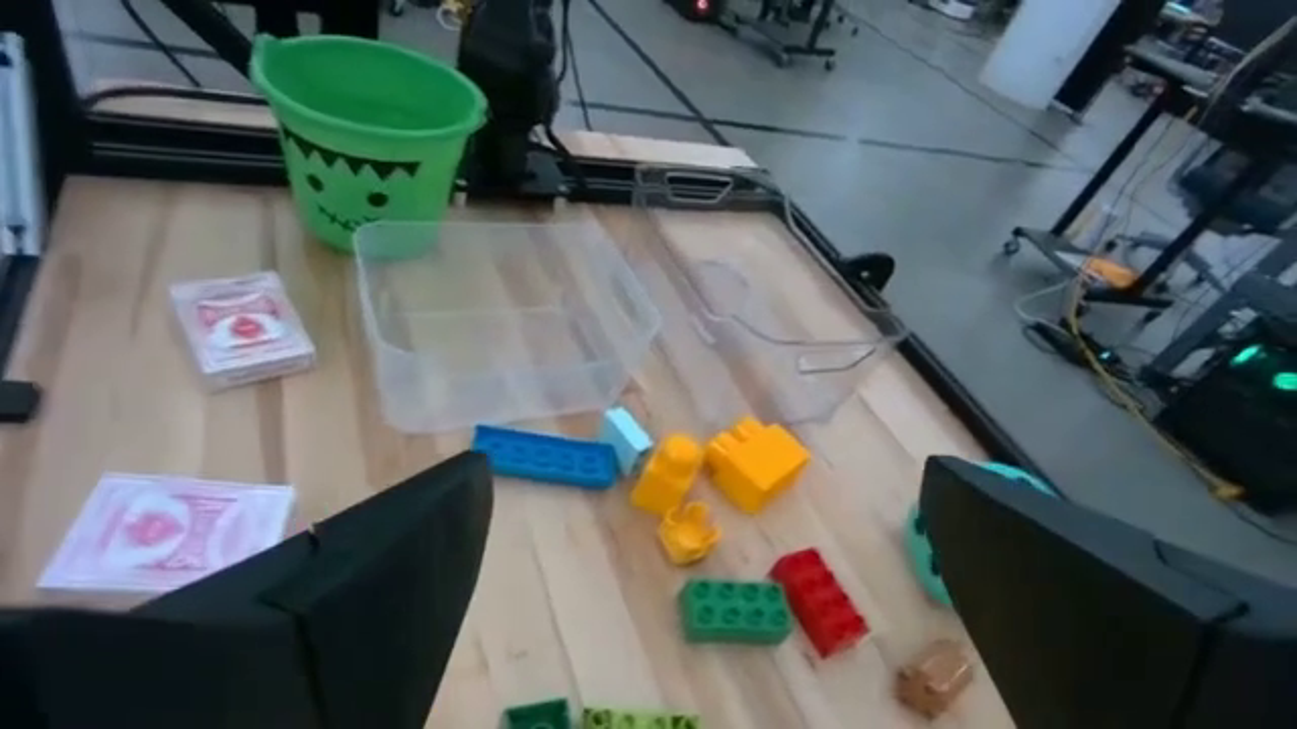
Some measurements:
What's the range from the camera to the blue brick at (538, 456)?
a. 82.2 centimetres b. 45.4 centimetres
b. 45.4 centimetres
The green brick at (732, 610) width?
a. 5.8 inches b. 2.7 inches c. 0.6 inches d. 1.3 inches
d. 1.3 inches
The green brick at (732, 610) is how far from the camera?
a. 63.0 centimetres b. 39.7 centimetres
b. 39.7 centimetres
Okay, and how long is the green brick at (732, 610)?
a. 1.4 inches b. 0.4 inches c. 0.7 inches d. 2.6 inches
d. 2.6 inches
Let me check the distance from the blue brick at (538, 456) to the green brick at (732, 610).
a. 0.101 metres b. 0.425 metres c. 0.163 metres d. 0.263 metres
c. 0.163 metres
